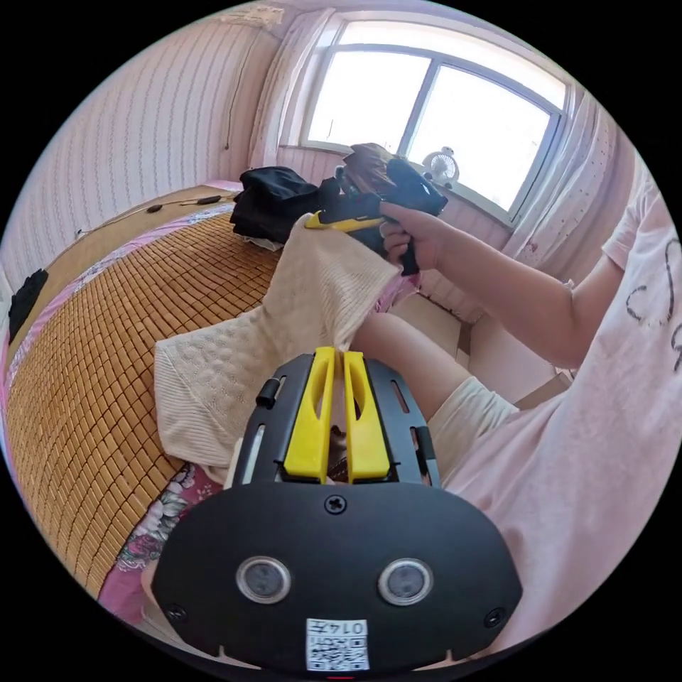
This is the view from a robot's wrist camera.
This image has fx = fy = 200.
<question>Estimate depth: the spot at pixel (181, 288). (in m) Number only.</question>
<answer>0.539</answer>
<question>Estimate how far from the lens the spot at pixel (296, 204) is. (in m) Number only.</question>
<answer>0.617</answer>
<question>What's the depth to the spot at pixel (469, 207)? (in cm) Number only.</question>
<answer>145.1</answer>
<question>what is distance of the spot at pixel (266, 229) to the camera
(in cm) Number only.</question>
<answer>68.0</answer>
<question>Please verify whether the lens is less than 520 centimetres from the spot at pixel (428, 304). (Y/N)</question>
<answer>Y.</answer>
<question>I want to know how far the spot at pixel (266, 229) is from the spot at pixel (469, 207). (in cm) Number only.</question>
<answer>195.8</answer>
